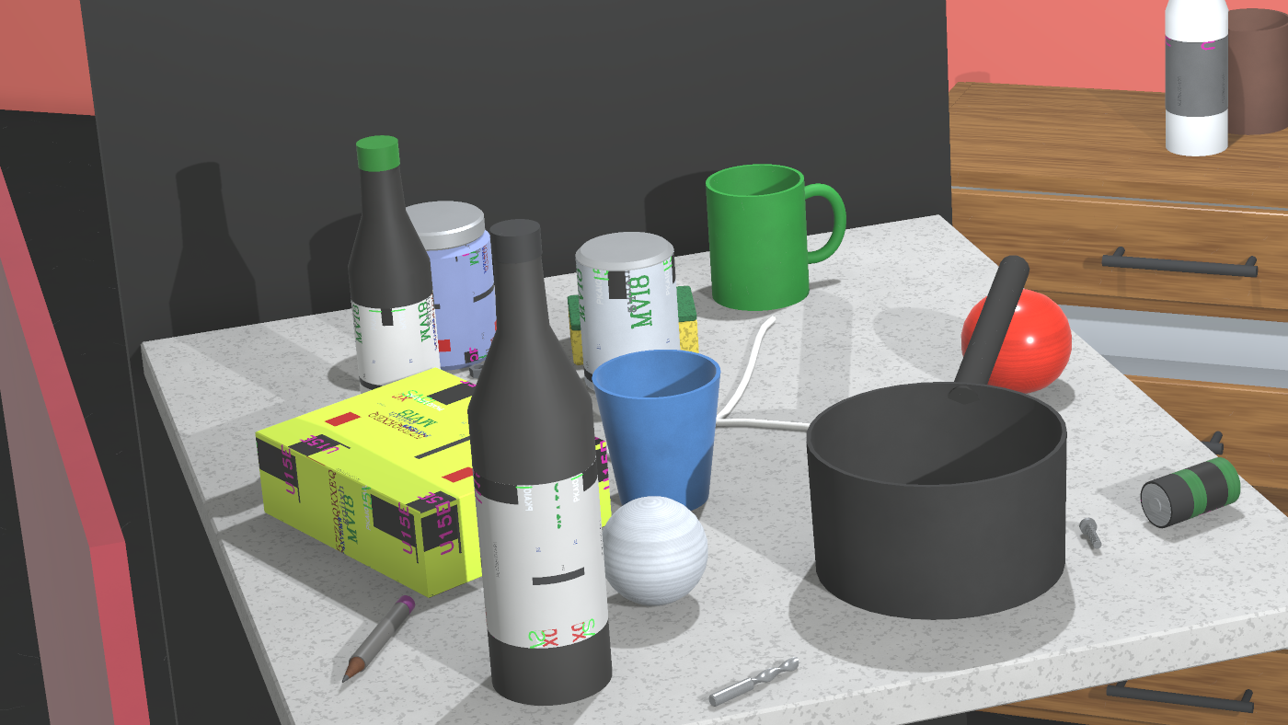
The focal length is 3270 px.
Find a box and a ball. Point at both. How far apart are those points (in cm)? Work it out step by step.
Box: at (388, 479), depth ≈ 219.7 cm
Ball: at (654, 550), depth ≈ 209.7 cm
Offset in the image plane ≈ 18.3 cm
Depth offset = 219.7 - 209.7 = 10.0 cm
Distance = sqrt(offset in the image plane^2 + depth offset^2) = sqrt(18.3^2 + 10.0^2) = 20.9 cm
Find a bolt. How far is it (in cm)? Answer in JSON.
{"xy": [1090, 531], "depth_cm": 218.2}
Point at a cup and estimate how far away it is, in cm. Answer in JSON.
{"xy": [660, 422], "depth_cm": 222.8}
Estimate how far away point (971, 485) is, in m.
2.057
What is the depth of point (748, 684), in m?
2.017
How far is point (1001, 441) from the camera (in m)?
2.207
